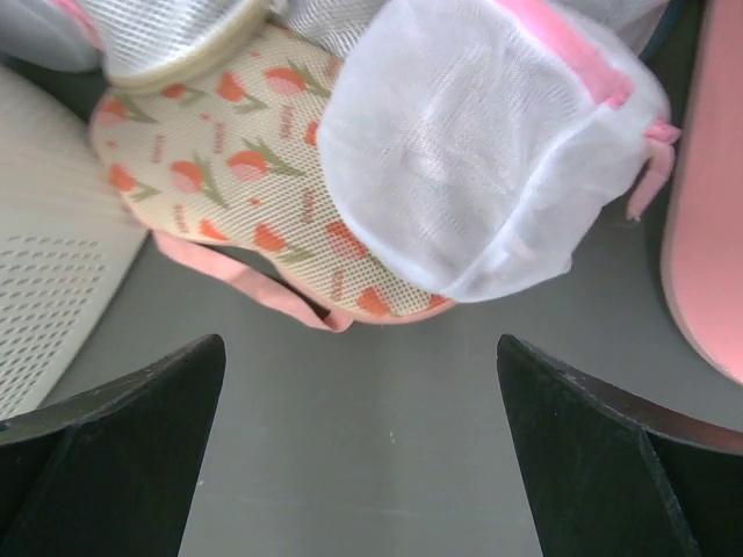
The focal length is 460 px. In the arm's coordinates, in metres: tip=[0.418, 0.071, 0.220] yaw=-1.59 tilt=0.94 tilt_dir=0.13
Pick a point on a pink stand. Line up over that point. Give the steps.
Pink stand: pixel (702, 248)
Where the gripper would land: (414, 324)
Gap right in the picture ≈ 0.184 m
Gap up in the picture ≈ 0.051 m
Picture right, in the arm's axes = (cos(yaw), sin(yaw)) = (cos(-1.59), sin(-1.59)) = (-0.019, -1.000)
Picture up, in the arm's axes = (-sin(yaw), cos(yaw)) = (1.000, -0.019)
Move = gap right · picture right + gap up · picture up = 0.184 · (-0.019, -1.000) + 0.051 · (1.000, -0.019) = (0.048, -0.185) m
Goal = tip + move = (0.418, 0.071) + (0.048, -0.185) = (0.466, -0.114) m
Distance to move = √(0.048² + (-0.185)²) = 0.191 m
Lined up to begin with (within 0.02 m)? 0.191 ≥ 0.02, so no
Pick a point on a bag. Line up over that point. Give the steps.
Bag: pixel (485, 122)
Where the gripper would land: (414, 324)
Gap right in the picture ≈ 0.045 m
Gap up in the picture ≈ 0.099 m
Picture right, in the arm's axes = (cos(yaw), sin(yaw)) = (cos(-1.59), sin(-1.59)) = (-0.019, -1.000)
Picture up, in the arm's axes = (-sin(yaw), cos(yaw)) = (1.000, -0.019)
Move = gap right · picture right + gap up · picture up = 0.045 · (-0.019, -1.000) + 0.099 · (1.000, -0.019) = (0.098, -0.047) m
Goal = tip + move = (0.418, 0.071) + (0.098, -0.047) = (0.516, 0.024) m
Distance to move = √(0.098² + (-0.047)²) = 0.109 m
Lined up to begin with (within 0.02 m)? 0.109 ≥ 0.02, so no
